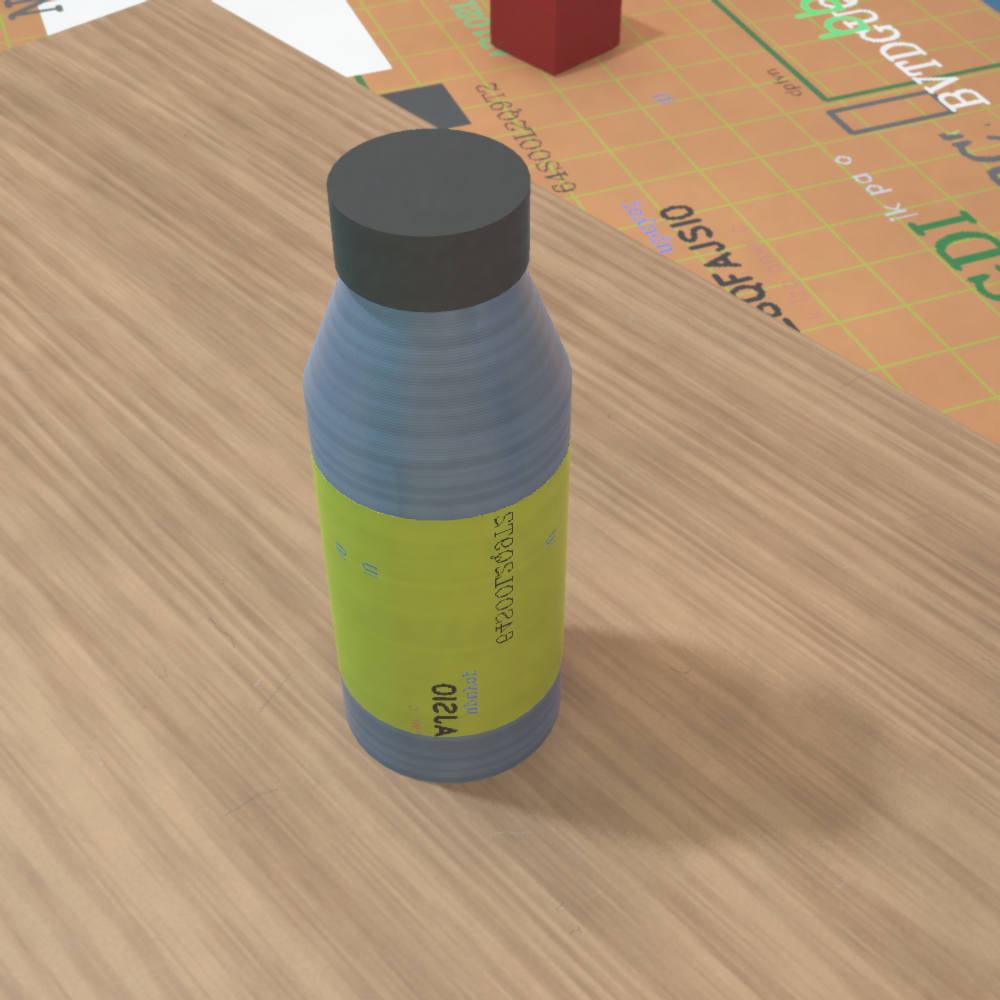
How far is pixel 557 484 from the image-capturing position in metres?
0.240

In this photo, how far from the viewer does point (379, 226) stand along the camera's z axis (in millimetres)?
203

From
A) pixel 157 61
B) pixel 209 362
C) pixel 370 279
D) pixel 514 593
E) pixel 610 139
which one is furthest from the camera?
pixel 157 61

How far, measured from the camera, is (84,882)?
0.864ft

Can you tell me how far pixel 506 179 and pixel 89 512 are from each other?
6.43 inches

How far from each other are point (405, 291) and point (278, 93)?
29.6cm

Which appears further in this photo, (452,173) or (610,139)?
(610,139)

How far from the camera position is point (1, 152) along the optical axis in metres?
0.451

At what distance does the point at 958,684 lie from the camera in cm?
29.5

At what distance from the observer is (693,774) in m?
0.280

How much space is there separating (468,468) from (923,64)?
1.116 feet

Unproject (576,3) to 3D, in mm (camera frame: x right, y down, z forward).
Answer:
(25, -164, 474)

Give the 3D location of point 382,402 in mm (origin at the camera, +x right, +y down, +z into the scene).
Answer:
(-18, -15, 219)

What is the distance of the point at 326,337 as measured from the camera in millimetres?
225

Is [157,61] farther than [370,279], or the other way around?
[157,61]

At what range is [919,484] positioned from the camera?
339 mm

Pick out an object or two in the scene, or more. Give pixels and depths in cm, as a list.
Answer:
- bottle (441, 457): 22.0 cm

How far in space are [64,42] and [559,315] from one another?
0.767 ft
